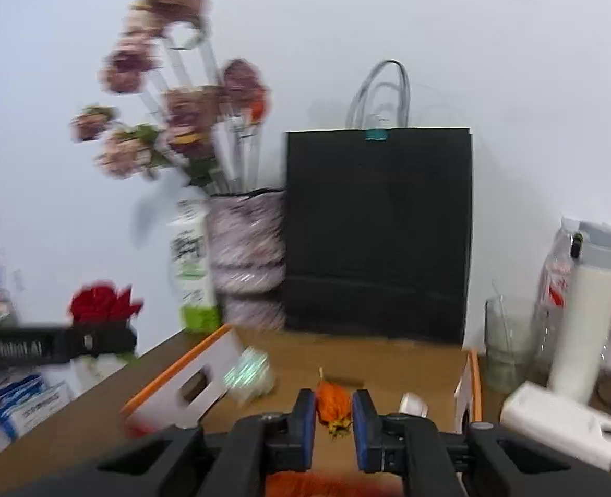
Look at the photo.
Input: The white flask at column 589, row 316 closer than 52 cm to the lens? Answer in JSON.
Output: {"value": true}
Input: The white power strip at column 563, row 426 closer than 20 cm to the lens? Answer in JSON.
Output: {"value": false}
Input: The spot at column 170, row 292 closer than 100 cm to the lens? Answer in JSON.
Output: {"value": true}
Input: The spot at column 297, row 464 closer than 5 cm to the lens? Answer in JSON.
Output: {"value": false}
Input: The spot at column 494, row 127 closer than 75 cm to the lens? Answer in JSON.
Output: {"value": true}
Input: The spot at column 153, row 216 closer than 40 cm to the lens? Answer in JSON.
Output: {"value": false}
